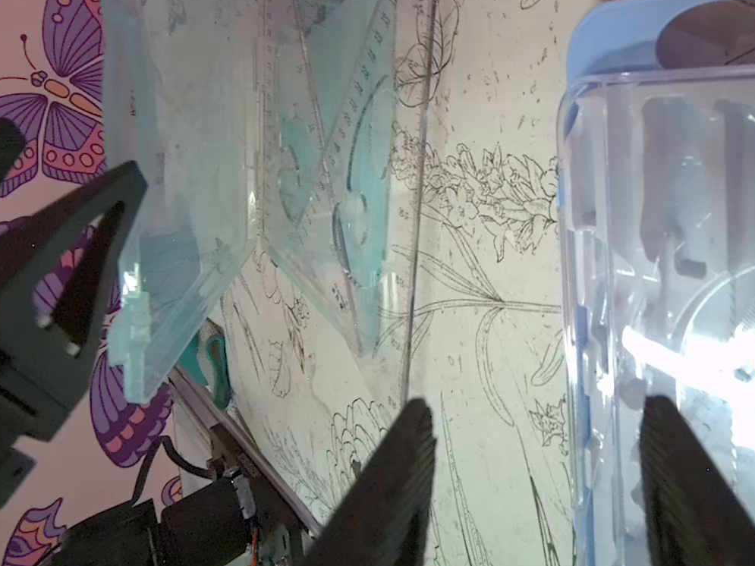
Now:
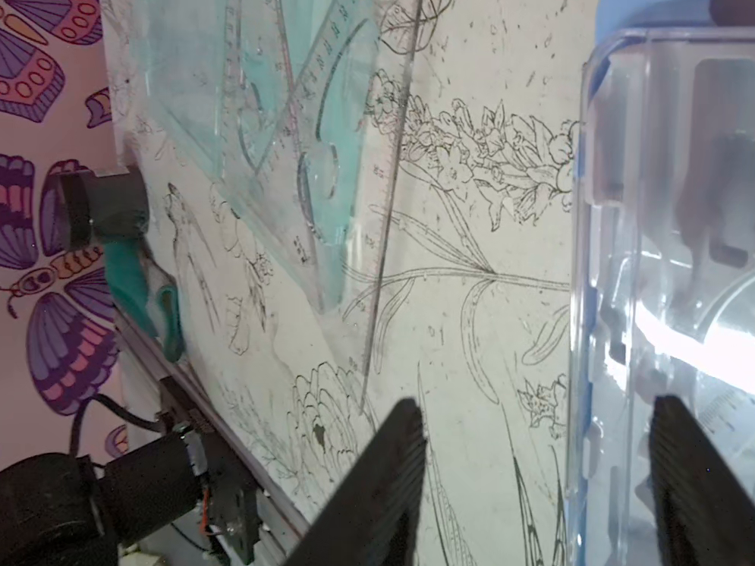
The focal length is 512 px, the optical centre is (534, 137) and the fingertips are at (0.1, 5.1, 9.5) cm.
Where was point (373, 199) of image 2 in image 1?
[397, 240]
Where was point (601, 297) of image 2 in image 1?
[590, 315]
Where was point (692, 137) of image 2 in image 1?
[645, 166]
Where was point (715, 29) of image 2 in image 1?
[657, 72]
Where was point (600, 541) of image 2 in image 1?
[606, 549]
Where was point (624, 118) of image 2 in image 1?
[592, 153]
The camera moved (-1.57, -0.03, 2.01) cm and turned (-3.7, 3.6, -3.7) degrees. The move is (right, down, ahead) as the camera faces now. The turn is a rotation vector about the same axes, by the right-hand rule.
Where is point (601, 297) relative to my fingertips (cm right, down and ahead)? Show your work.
In image 1: (590, 315)
Lens distortion: small
Without the rotation = (590, 315) rotated by (3.7, -3.6, 3.7) degrees = (547, 280)
Shift in x = 547 − 601 = -54 px
Pixels from centre = 547 − 534 = 13 px
Depth = (focal length × move right − pixels from centre × move ahead) ÷ shift = (512 × (-1.57) − 13 × 2.01) ÷ (-54) = (-803.84 − 26.13) ÷ (-54) = -829.97 ÷ (-54) = 15.4 cm
Right of the camera ≈ 2.0 cm
Down from the camera ≈ 4.5 cm
Offset = (right, down, depth) − fingertips = (2.0, 4.5, 15.4) − (0.1, 5.1, 9.5) = (1.9, -0.6, 5.9) cm
Would the fingertips close on that exact spot? no
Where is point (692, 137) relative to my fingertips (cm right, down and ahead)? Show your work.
In image 1: (645, 166)
Lens distortion: small
Without the rotation = (645, 166) rotated by (3.7, -3.6, 3.7) degrees = (611, 139)
Shift in x = 611 − 692 = -81 px
Pixels from centre = 611 − 534 = 77 px
Depth = (focal length × move right − pixels from centre × move ahead) ÷ shift = (512 × (-1.57) − 77 × 2.01) ÷ (-81) = (-803.84 − 154.77) ÷ (-81) = -958.61 ÷ (-81) = 11.8 cm
Right of the camera = (x − centre x) × depth ÷ focal length = (692 − 534) × 11.8 ÷ 512 = 3.6 cm
Down from the camera = (y − centre y) × depth ÷ focal length = (137 − 137) × 11.8 ÷ 512 = 0.0 cm
Offset = (right, down, depth) − fingertips = (3.6, 0.0, 11.8) − (0.1, 5.1, 9.5) = (3.5, -5.1, 2.3) cm
Would the fingertips close on that exact spot? no
